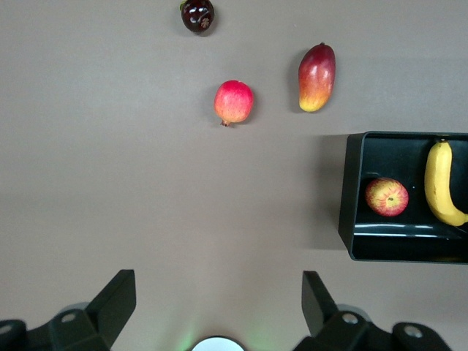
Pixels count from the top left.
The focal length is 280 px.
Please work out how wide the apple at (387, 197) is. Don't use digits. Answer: eighty-one millimetres
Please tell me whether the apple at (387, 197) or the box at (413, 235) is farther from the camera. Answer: the box
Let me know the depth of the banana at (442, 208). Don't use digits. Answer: five hundred seventy millimetres
